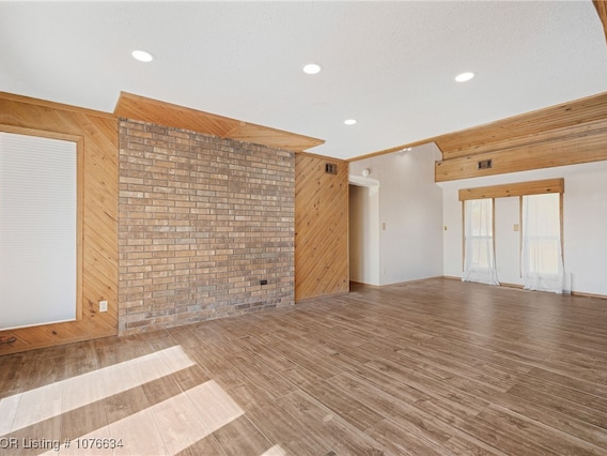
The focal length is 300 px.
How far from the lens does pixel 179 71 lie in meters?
2.53

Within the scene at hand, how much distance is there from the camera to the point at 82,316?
10.7 ft

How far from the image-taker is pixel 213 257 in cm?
418

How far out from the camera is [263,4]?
1.80 m

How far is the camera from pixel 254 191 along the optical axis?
4.62 m

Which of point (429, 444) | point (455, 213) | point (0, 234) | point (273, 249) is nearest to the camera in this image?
point (429, 444)

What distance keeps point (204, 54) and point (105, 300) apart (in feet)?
9.42

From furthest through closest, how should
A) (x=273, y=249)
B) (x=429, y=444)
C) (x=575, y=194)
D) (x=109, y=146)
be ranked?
(x=575, y=194)
(x=273, y=249)
(x=109, y=146)
(x=429, y=444)

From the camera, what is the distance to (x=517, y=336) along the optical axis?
3.53 metres

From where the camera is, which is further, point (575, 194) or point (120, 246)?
point (575, 194)

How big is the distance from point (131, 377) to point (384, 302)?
3.98 m

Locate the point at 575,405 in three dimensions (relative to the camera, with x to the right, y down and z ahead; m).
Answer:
(1.90, 1.24, 2.12)

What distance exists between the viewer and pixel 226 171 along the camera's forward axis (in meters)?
4.30

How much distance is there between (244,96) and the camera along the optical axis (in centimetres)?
304

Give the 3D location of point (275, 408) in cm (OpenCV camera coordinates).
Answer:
(-20, 125, 206)

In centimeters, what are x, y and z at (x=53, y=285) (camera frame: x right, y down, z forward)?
(-267, 61, 313)

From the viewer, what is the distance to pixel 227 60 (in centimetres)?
238

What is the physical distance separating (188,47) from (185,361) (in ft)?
8.81

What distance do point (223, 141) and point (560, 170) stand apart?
630 cm

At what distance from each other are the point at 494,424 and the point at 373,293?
4.07 metres

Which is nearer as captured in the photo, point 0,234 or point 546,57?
point 546,57

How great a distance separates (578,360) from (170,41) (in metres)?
4.48

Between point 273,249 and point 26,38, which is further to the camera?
point 273,249
